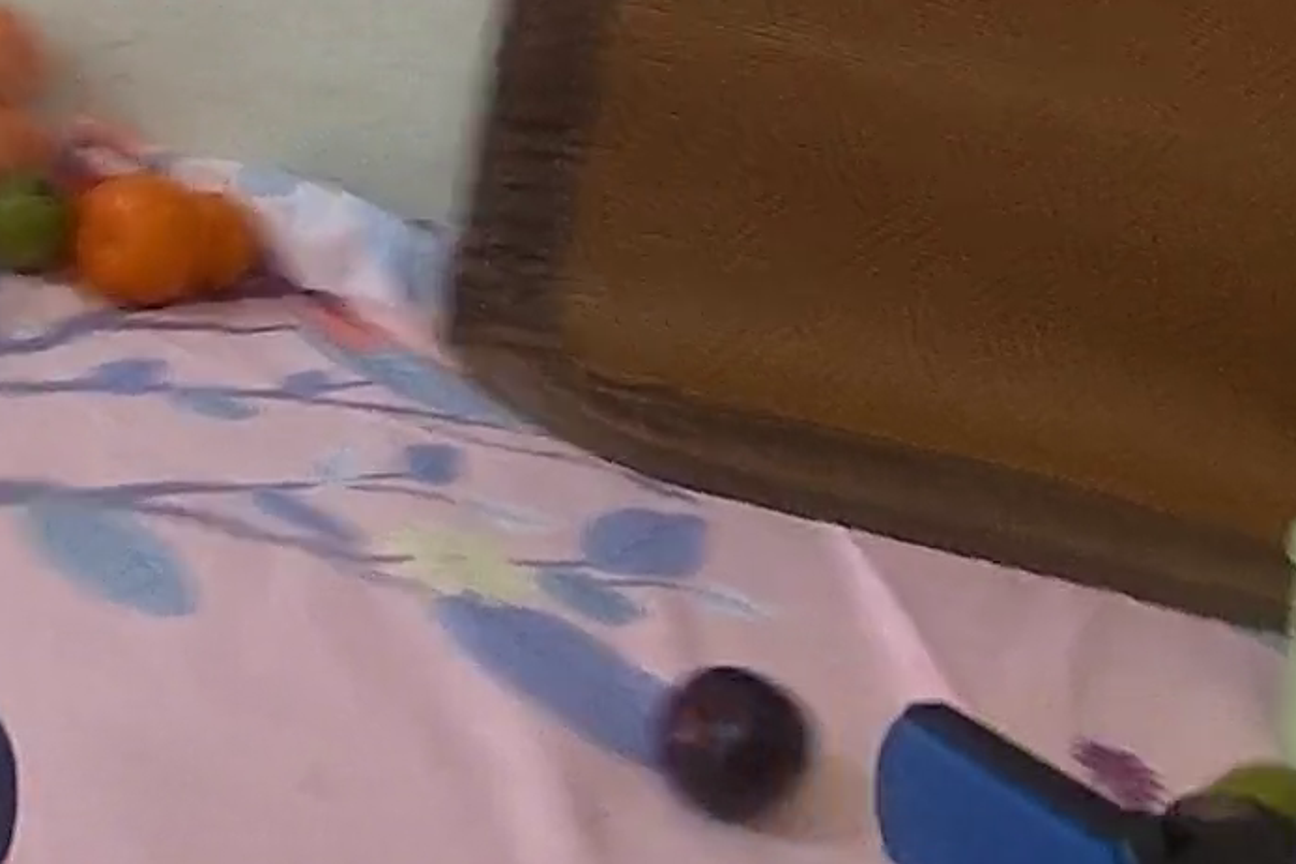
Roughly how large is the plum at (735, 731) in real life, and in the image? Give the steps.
True span ~ 2.8 cm
Opposite edges: (720, 821), (747, 668)
Apparent span = sqrt((747 - 720)**2 + (821 - 668)**2) = 155 px
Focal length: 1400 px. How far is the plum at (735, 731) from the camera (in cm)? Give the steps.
Distance from the camera = focal length * true span / apparent span = 1400 * 2.8 / 155 = 25.3 cm
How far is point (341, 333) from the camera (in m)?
0.416
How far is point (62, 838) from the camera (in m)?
0.191
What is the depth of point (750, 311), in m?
0.450
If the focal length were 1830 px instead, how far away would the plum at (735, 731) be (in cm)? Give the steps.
Distance from the camera = focal length * true span / apparent span = 1830 * 2.8 / 155 = 33.1 cm
